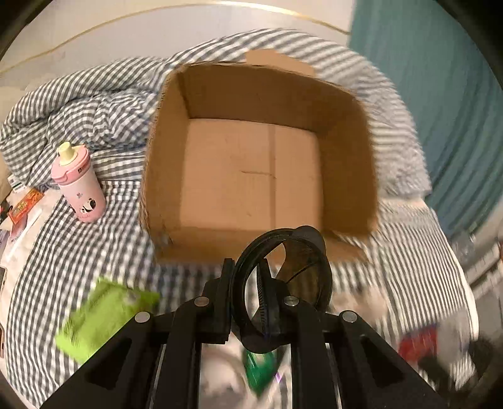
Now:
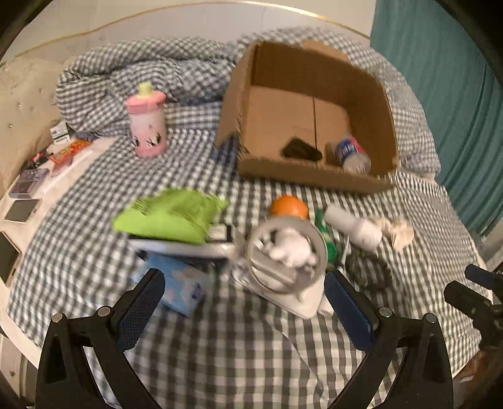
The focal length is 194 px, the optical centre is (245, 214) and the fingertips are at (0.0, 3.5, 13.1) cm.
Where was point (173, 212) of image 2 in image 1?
[92, 344]
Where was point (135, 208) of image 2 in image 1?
[65, 332]
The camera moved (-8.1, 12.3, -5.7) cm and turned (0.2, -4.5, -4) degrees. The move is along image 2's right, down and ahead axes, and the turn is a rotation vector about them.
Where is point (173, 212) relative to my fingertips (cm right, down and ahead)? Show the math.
Same point in image 1: (92, 344)
Lens distortion: too large to triangulate
Estimated depth: about 18.3 cm
Right of the camera: about -7.1 cm
Down from the camera: about -0.2 cm
Offset = (right, down, depth) - fingertips = (-7.1, -0.2, 18.3) - (0.0, 3.5, 13.1) = (-7.1, -3.7, 5.2) cm
Between the fingers? no
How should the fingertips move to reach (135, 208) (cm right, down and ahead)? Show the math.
Same point in image 1: (65, 332)
Lens distortion: too large to triangulate
Estimated depth: about 17.9 cm
Right of the camera: about -11.5 cm
Down from the camera: about -0.6 cm
Offset = (right, down, depth) - fingertips = (-11.5, -0.6, 17.9) - (0.0, 3.5, 13.1) = (-11.5, -4.1, 4.8) cm
Between the fingers? no
